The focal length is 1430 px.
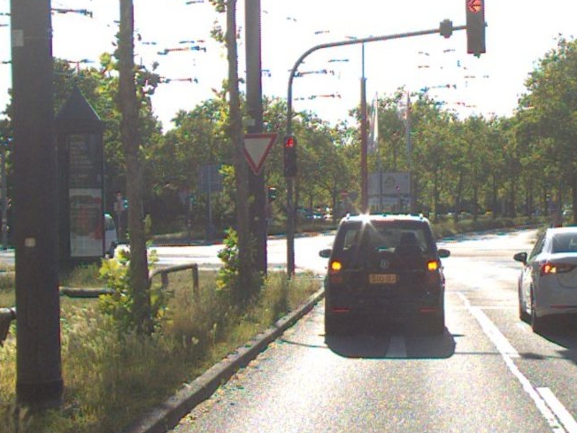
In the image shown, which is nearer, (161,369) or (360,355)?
(161,369)

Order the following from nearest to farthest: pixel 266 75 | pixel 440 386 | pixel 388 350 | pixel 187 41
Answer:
1. pixel 440 386
2. pixel 388 350
3. pixel 187 41
4. pixel 266 75

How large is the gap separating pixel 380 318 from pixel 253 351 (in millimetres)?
4154

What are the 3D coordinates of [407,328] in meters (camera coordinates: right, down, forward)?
(1.75, 1.56, 20.91)

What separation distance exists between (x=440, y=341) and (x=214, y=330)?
4.18 m

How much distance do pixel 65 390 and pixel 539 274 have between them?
10917 mm

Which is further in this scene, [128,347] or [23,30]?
[128,347]

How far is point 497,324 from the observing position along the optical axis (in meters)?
21.5

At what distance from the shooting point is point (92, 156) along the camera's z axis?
1673 inches

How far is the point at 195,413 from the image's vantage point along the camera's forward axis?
1149 centimetres

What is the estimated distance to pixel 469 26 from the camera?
94.2 feet

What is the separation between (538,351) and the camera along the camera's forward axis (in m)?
17.1

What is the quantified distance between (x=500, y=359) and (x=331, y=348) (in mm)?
2570

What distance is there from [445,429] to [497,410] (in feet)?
4.46

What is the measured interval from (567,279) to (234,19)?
25.2ft

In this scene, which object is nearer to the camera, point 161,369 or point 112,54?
point 161,369

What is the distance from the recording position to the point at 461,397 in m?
12.8

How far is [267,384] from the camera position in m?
13.7

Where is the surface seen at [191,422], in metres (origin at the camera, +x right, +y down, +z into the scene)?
(-0.74, 1.51, 11.06)

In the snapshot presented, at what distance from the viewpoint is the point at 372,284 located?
19.9m

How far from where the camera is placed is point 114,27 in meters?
15.2

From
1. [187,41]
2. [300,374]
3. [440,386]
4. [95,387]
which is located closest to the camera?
[95,387]

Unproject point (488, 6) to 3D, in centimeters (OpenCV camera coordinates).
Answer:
(402, -402, 2862)
